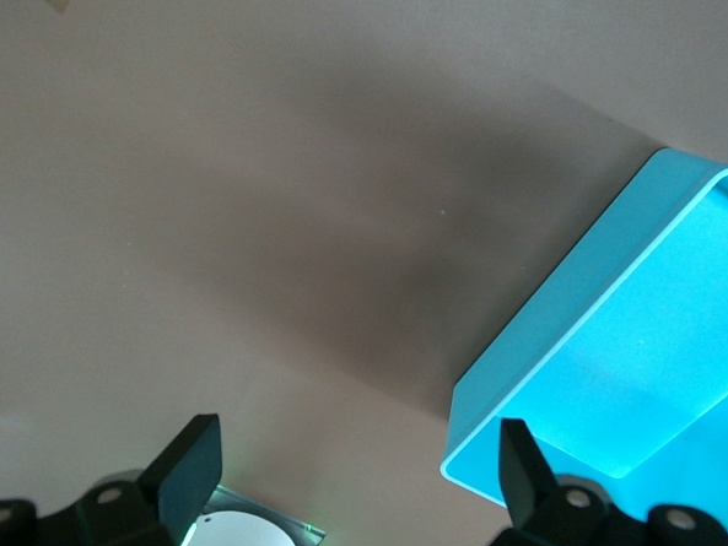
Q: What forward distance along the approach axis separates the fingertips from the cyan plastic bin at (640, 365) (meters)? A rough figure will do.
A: 0.28m
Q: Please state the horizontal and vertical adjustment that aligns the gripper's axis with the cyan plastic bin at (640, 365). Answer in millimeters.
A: 247mm right, then 77mm down
